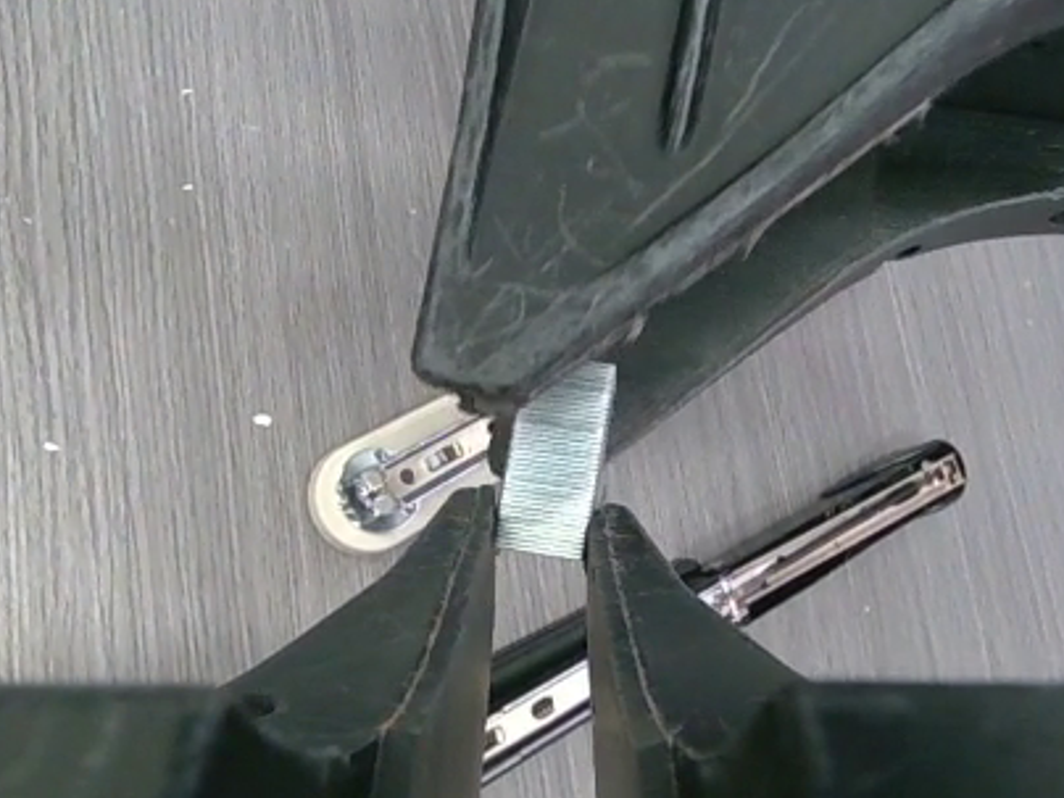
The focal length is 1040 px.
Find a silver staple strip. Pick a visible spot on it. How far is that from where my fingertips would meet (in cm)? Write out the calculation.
Where the fingertips would meet: pixel (537, 521), depth ≈ 14.9 cm
Silver staple strip: pixel (557, 451), depth ≈ 13.7 cm
Forward = object depth - fingertip depth = 13.7 - 14.9 = -1.2 cm
Right of the fingertips ≈ 0.3 cm
Down from the fingertips ≈ -1.1 cm
Distance = sqrt(forward^2 + right^2 + down^2) = sqrt((-1.2)^2 + 0.3^2 + (-1.1)^2) = 1.7 cm
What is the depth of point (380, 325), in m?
0.357
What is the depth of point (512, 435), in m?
0.138
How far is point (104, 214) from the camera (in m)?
0.321
